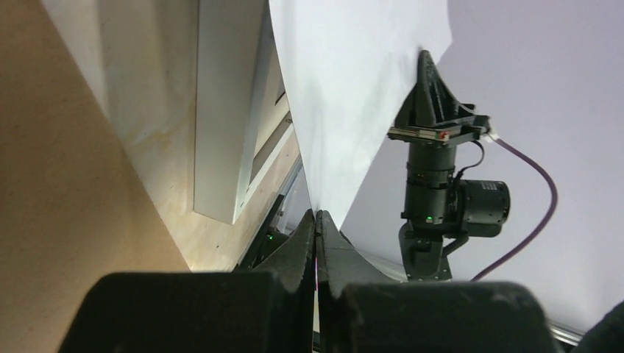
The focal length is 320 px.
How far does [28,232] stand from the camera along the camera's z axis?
7.9cm

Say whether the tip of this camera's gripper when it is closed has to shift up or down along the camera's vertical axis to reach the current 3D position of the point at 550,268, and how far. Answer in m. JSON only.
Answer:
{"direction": "down", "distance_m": 0.205}

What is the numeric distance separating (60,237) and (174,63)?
0.222 ft

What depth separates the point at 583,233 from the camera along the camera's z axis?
70.0cm

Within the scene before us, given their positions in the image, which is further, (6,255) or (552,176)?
(552,176)

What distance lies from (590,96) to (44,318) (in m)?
0.758

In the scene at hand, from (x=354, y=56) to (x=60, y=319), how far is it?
18.5cm

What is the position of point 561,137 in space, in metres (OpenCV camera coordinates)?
(0.471, -0.074, 0.605)

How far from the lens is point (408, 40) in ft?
0.965

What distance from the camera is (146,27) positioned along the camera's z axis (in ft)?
0.314

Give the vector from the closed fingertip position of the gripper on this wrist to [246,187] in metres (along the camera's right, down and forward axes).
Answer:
(-0.041, -0.013, 0.033)

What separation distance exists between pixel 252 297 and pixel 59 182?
0.080 meters

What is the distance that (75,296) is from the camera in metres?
0.105

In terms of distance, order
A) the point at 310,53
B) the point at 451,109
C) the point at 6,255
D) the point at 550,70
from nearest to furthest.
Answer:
1. the point at 6,255
2. the point at 310,53
3. the point at 451,109
4. the point at 550,70

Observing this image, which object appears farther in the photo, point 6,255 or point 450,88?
point 450,88

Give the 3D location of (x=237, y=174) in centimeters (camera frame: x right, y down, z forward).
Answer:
(-4.1, -0.1, 16.1)

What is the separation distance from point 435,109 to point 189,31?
303 millimetres

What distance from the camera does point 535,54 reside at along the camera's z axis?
21.44 inches

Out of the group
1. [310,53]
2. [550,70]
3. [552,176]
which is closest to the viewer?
[310,53]

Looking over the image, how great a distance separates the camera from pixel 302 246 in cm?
9.8

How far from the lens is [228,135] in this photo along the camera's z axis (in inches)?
5.78

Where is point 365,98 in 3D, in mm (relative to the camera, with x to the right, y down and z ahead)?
(33, -53, 216)

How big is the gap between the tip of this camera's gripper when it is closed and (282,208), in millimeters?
438

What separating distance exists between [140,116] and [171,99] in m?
0.018

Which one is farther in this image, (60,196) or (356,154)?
(356,154)

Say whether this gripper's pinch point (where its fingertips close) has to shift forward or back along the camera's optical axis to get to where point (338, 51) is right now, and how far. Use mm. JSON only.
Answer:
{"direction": "forward", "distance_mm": 26}

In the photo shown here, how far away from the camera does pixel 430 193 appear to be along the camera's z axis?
0.394 m
